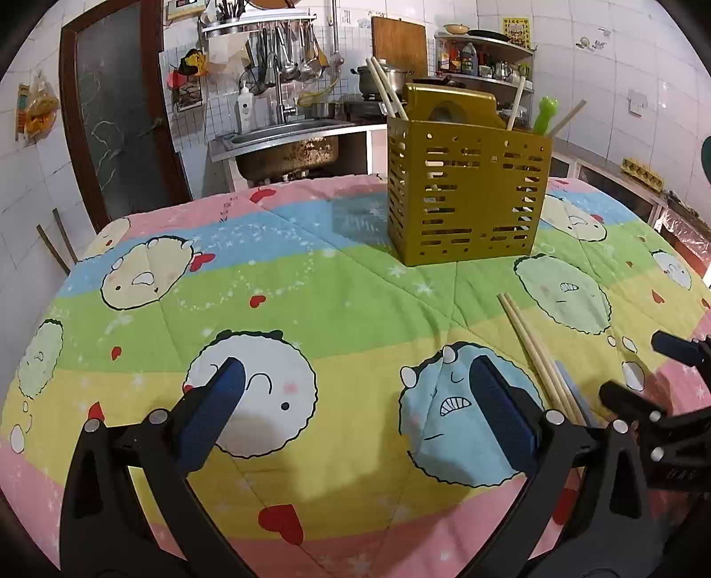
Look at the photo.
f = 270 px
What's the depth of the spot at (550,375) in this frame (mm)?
The spot at (550,375) sits about 146 millimetres away.
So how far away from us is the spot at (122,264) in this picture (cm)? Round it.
That's 26 centimetres.
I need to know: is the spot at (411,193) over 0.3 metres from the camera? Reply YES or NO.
NO
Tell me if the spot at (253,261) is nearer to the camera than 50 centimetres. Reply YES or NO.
YES
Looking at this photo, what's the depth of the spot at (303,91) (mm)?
Roughly 1193 millimetres.
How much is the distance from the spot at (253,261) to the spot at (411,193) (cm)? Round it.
~16 centimetres
